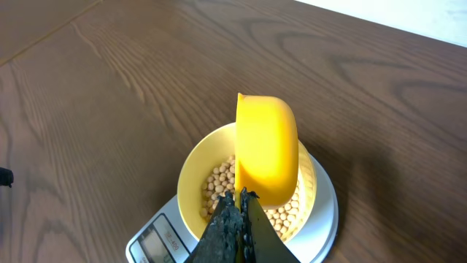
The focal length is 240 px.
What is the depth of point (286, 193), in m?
0.111
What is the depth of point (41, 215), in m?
0.337
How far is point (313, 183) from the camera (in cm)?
18.2
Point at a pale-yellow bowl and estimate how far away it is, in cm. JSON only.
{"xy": [214, 148], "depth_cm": 24.0}
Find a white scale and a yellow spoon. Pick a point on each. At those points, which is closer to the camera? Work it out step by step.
White scale: pixel (163, 243), depth: about 25.2 cm
Yellow spoon: pixel (266, 142), depth: about 11.0 cm
Depths: 11.0 < 25.2
Answer: yellow spoon
